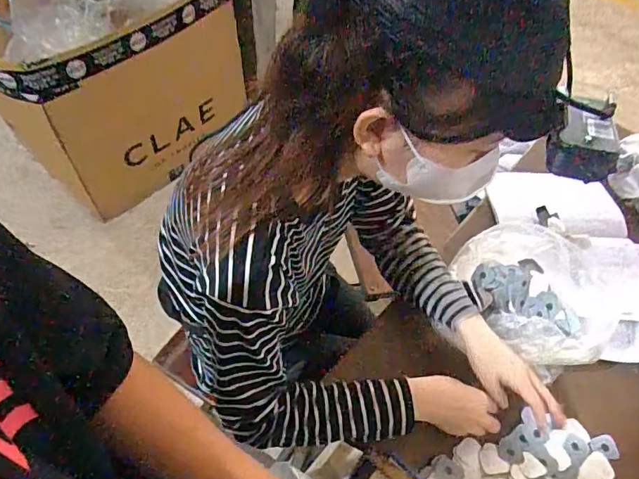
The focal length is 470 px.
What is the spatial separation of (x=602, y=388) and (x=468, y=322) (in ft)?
0.933

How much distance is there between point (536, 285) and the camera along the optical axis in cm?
80.5

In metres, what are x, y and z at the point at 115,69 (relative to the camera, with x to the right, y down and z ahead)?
(-0.668, -0.551, 1.568)

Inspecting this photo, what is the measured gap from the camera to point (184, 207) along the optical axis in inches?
21.07

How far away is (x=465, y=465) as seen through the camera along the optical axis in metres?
0.633

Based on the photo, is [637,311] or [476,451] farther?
[637,311]

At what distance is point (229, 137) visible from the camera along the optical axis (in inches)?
21.57

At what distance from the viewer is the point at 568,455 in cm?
66.4

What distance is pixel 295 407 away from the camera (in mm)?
612

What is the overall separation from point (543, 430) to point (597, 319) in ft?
0.800

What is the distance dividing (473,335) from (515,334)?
81 mm

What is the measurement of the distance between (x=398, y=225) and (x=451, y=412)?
30.5 centimetres

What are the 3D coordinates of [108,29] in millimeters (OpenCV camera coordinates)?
(-691, -682, 1576)

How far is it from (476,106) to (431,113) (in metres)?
0.034

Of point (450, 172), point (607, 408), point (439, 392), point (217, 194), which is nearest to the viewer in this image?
point (450, 172)

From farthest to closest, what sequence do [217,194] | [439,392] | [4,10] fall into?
1. [4,10]
2. [439,392]
3. [217,194]

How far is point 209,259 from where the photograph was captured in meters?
0.494

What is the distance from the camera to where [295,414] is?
2.007 feet

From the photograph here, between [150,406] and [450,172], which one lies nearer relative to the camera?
[150,406]

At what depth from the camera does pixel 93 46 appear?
1.527 m

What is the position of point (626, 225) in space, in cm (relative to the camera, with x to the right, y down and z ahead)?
(60.6, -2.6, 95.4)

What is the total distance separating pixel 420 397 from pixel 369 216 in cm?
30.0

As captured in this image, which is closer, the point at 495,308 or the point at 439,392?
the point at 439,392
